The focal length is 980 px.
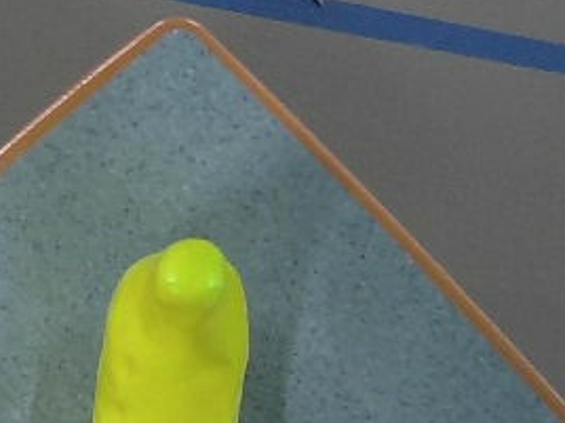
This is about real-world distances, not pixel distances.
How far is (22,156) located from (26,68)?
6.5 cm

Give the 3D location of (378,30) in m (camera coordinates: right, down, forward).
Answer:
(0.031, -0.059, 0.317)

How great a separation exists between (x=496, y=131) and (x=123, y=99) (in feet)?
0.479

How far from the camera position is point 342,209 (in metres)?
0.252

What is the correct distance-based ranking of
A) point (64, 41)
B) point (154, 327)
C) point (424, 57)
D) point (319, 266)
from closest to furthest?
1. point (154, 327)
2. point (319, 266)
3. point (64, 41)
4. point (424, 57)

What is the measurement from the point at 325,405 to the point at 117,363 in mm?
64

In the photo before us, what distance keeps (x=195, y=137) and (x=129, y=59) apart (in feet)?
0.083

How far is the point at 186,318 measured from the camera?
0.209m

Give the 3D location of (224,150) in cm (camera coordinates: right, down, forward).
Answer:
(-1.4, -1.5, 24.3)

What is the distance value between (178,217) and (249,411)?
0.184 ft

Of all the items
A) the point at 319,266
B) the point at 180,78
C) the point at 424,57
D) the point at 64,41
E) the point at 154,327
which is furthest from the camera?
the point at 424,57

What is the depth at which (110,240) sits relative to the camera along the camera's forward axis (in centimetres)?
24.1

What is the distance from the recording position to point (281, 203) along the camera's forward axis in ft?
0.817

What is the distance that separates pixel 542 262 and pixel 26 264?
18.0 centimetres

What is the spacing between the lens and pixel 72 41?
288 mm

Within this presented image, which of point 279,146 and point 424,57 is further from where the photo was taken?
point 424,57

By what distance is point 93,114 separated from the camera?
23.1 cm

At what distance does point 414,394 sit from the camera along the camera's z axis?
0.265 m

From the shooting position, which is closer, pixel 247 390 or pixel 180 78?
pixel 180 78

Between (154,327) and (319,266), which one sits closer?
(154,327)

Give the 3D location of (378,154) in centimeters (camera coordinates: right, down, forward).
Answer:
(3.1, -1.8, 31.6)

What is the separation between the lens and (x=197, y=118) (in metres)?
0.239

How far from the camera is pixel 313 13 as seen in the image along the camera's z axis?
310mm
